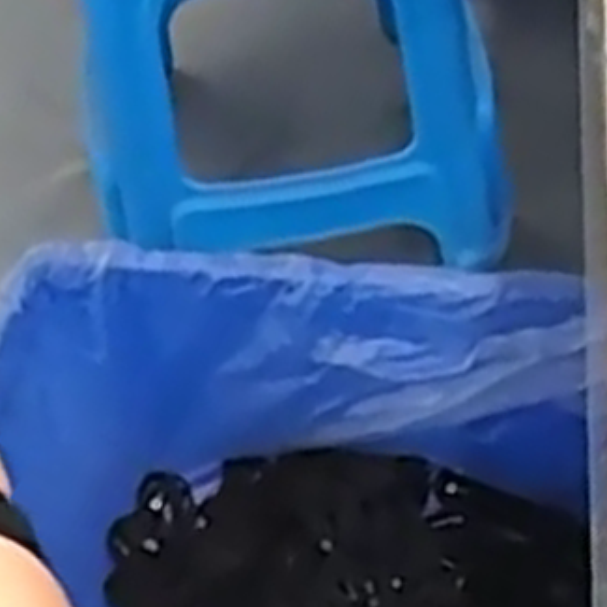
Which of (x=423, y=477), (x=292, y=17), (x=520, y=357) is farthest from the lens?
(x=292, y=17)

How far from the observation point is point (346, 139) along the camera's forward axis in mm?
1456

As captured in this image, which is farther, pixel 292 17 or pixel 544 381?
pixel 292 17

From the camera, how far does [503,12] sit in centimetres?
148.3

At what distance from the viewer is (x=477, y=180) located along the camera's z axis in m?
1.275

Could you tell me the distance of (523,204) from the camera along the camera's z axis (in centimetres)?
150.4

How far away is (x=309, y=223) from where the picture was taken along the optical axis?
4.004 ft

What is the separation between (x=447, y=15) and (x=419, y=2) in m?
0.028

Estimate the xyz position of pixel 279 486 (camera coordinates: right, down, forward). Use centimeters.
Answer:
(-1.8, 13.8, 112.3)

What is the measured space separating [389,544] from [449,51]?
399 mm

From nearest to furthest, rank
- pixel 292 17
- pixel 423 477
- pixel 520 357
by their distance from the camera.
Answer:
pixel 520 357 → pixel 423 477 → pixel 292 17

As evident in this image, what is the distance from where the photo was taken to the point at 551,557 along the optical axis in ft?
3.754

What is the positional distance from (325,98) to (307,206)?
0.272 meters

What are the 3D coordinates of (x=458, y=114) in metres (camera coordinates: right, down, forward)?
(0.128, -0.156, 1.217)

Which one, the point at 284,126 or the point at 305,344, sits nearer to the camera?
the point at 305,344

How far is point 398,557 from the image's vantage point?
109.7cm

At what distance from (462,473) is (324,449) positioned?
0.357ft

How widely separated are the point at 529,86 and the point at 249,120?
0.942 feet

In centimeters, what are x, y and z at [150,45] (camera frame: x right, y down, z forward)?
(-11.8, -19.9, 115.1)

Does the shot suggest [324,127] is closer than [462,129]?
No

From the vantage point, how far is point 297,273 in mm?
1037

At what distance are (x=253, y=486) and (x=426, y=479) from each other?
0.140 meters

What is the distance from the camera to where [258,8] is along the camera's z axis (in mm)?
1454
